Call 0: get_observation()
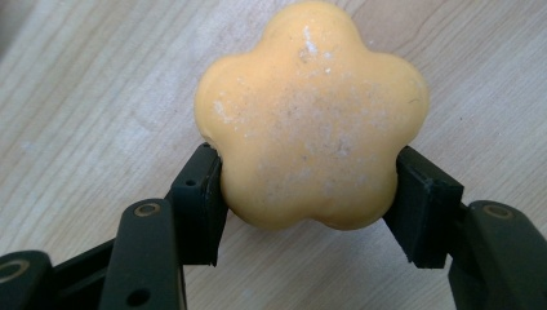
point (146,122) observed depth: 0.112 m
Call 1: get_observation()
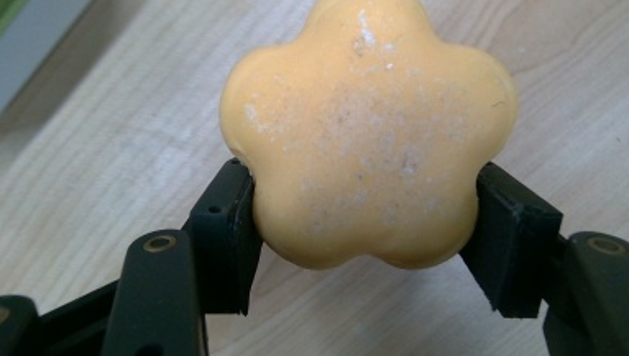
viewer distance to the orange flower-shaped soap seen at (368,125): 0.074 m
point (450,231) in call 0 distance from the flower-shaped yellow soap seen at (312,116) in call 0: 0.047 m
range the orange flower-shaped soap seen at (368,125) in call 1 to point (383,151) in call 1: 0.006 m
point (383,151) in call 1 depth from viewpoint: 0.075 m
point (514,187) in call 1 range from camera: 0.080 m
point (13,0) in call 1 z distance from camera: 0.094 m
